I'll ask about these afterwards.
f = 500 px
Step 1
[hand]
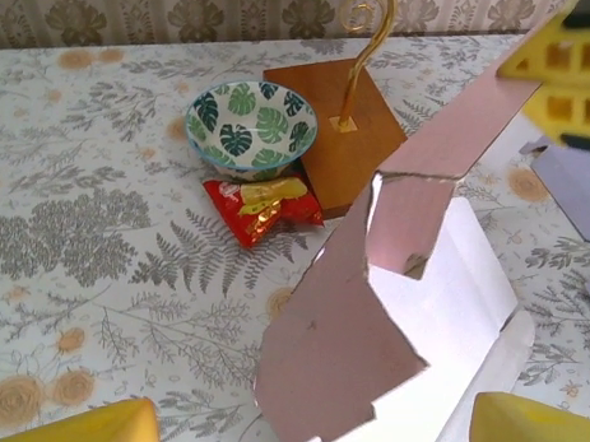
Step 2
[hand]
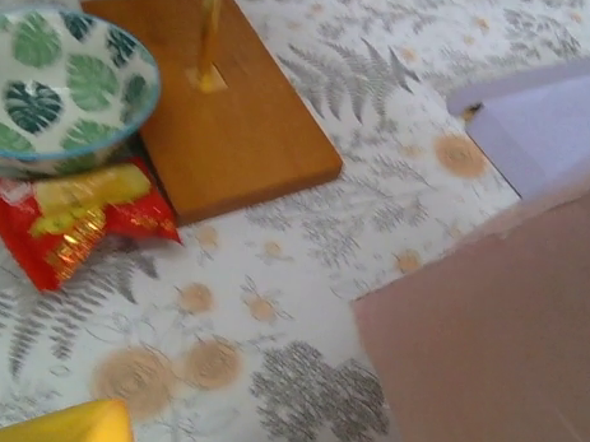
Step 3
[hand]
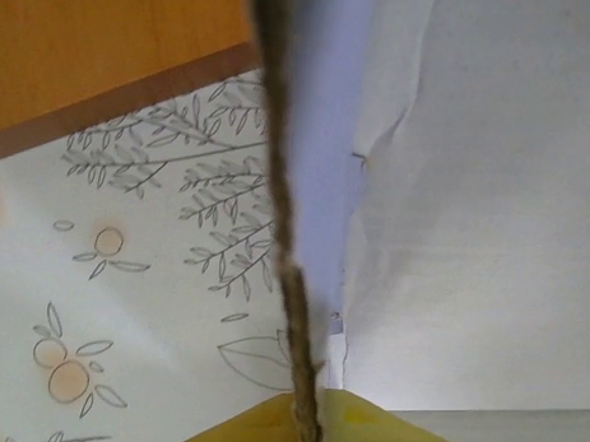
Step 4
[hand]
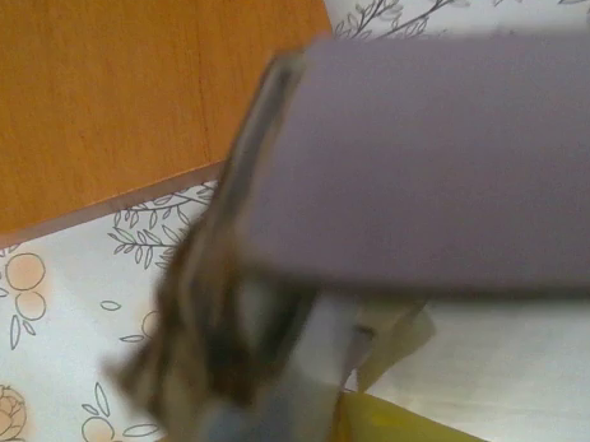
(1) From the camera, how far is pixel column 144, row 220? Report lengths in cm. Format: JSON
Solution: {"estimate_cm": 14}
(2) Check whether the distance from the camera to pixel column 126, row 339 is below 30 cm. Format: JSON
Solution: {"estimate": true}
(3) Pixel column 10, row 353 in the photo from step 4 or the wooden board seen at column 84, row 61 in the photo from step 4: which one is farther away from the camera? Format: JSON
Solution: {"estimate": "pixel column 10, row 353 in the photo from step 4"}
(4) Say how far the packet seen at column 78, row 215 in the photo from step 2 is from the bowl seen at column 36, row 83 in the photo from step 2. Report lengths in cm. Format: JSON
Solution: {"estimate_cm": 13}
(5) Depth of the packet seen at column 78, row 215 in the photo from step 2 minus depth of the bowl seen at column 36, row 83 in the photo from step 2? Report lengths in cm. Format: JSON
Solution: {"estimate_cm": -7}
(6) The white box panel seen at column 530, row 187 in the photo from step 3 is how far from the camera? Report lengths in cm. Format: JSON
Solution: {"estimate_cm": 14}
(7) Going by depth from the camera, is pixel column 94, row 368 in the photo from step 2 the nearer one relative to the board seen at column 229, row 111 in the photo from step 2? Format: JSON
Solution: {"estimate": true}
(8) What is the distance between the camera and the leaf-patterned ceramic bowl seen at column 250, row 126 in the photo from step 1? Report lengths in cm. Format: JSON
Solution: {"estimate_cm": 52}
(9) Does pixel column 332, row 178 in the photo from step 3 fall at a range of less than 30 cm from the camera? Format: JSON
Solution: {"estimate": true}
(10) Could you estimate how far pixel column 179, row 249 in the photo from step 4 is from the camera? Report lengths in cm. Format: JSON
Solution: {"estimate_cm": 14}
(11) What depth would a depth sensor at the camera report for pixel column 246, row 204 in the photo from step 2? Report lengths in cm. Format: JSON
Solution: {"estimate_cm": 32}
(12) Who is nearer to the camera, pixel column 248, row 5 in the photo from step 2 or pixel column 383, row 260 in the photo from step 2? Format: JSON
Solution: {"estimate": "pixel column 383, row 260 in the photo from step 2"}
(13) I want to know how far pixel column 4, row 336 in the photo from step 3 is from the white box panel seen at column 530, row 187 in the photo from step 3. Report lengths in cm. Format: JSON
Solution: {"estimate_cm": 16}
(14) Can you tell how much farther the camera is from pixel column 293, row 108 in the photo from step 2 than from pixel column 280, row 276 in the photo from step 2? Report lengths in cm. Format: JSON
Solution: {"estimate_cm": 6}
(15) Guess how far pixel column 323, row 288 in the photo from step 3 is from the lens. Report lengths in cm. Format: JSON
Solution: {"estimate_cm": 14}
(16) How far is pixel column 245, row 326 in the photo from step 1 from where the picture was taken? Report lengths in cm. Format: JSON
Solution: {"estimate_cm": 40}
